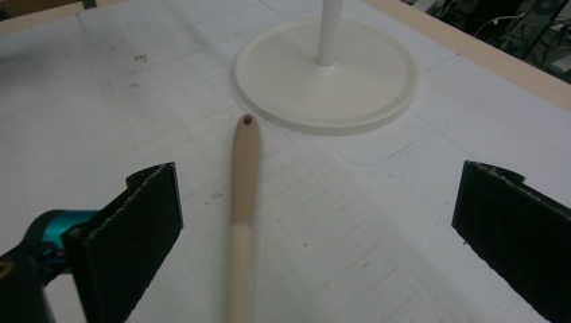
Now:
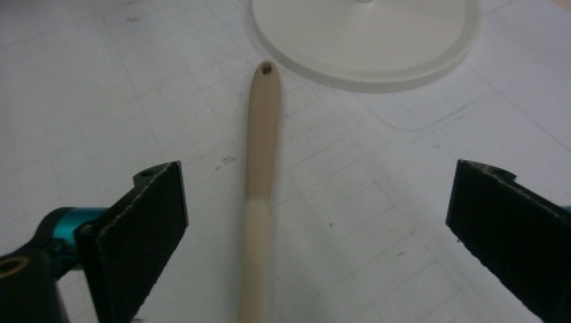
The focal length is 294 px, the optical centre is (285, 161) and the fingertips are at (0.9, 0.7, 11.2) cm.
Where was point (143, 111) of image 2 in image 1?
[142, 158]
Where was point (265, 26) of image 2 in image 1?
[246, 87]
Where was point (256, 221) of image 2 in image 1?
[240, 244]
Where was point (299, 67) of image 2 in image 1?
[274, 118]
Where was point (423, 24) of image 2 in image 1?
[374, 81]
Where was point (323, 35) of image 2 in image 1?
[294, 92]
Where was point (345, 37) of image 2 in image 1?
[311, 92]
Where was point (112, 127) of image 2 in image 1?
[114, 173]
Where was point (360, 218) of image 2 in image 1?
[329, 238]
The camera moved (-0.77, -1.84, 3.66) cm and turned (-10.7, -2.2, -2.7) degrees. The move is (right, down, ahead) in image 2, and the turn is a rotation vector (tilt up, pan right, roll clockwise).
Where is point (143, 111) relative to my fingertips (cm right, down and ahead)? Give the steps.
In image 1: (142, 158)
Lens distortion: small, but the point shifts too little to triangulate reliably
Depth by eye ≈ 22.8 cm
Right of the camera = (x - centre x) × depth / focal length = (143 - 285) × 22.8 / 294 = -11.0 cm
Down from the camera = (y - centre y) × depth / focal length = (111 - 161) × 22.8 / 294 = -3.9 cm
From the fingertips = (right, down, depth) - fingertips = (-11.0, -3.9, 22.8) - (0.9, 0.7, 11.2) = (-11.9, -4.6, 11.6) cm
Would closing now pinch that exact spot? no
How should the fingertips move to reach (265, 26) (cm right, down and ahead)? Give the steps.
In image 1: (246, 87)
Lens distortion: small
With the camera's turn undone = (246, 87) rotated by (10.7, 2.2, 2.7) degrees = (260, 24)
Disparity in x = 260 - 265 = -5 px, too small to triangulate
Depth by eye ≈ 25.4 cm
Right of the camera = (x - centre x) × depth / focal length = (265 - 285) × 25.4 / 294 = -1.7 cm
Down from the camera = (y - centre y) × depth / focal length = (26 - 161) × 25.4 / 294 = -11.7 cm
From the fingertips = (right, down, depth) - fingertips = (-1.7, -11.7, 25.4) - (0.9, 0.7, 11.2) = (-2.6, -12.4, 14.2) cm
Would closing now pinch that exact spot? no
